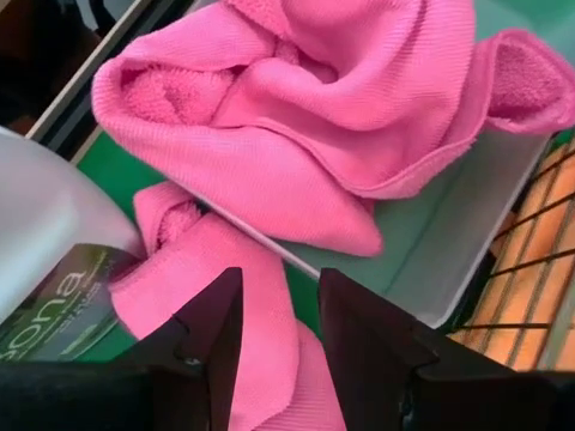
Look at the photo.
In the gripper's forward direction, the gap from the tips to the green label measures four centimetres.
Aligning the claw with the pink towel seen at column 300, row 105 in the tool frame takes two centimetres right and four centimetres up.
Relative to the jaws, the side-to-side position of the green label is eight centimetres left.
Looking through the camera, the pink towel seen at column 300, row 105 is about nineteen centimetres away.
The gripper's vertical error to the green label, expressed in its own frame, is four centimetres down.
